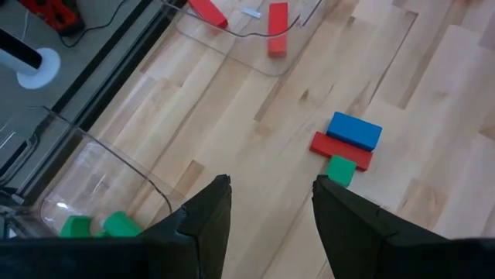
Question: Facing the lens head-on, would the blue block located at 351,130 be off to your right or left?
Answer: left

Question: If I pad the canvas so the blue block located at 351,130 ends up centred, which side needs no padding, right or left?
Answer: left

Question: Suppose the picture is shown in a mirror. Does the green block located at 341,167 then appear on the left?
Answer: yes

